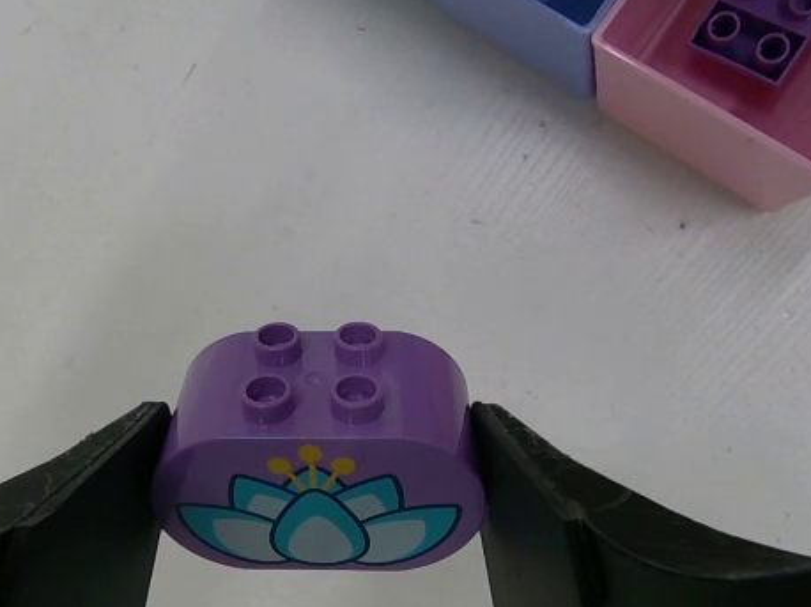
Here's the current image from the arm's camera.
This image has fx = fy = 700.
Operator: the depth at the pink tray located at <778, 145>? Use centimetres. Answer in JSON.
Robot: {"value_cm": 17.2}
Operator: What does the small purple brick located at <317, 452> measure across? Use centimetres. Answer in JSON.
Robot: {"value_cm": 5.5}
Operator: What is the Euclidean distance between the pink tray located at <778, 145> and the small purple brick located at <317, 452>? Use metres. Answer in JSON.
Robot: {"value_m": 0.142}
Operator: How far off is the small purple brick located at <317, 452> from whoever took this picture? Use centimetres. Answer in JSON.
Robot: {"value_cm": 12.0}
